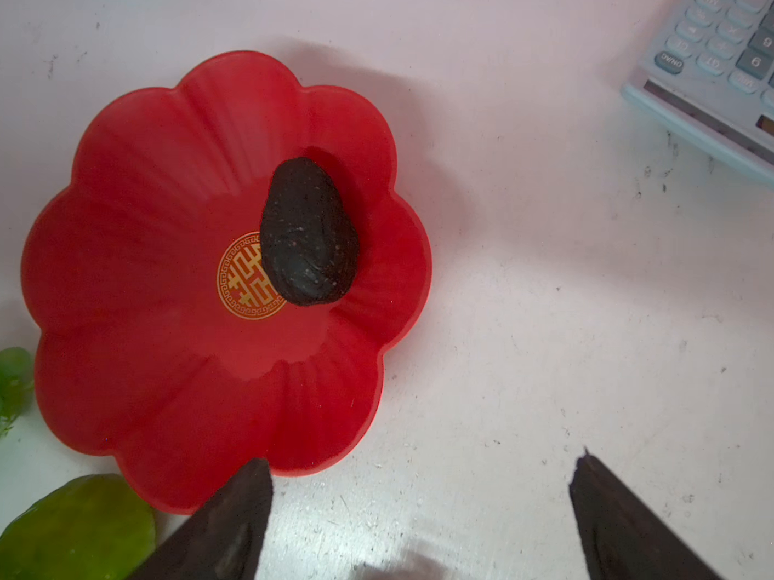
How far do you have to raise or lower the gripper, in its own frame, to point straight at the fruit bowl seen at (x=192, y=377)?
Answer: Move the gripper 0.088 m down.
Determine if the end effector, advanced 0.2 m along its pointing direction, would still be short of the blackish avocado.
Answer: no
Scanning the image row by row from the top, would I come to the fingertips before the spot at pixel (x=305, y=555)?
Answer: Yes.
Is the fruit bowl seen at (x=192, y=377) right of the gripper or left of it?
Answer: The fruit bowl? left.
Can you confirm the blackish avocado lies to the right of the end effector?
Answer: no
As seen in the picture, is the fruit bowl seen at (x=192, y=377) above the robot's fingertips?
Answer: Yes.
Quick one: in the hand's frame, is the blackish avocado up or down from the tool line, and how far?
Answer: Shift 0.007 m up to line up.
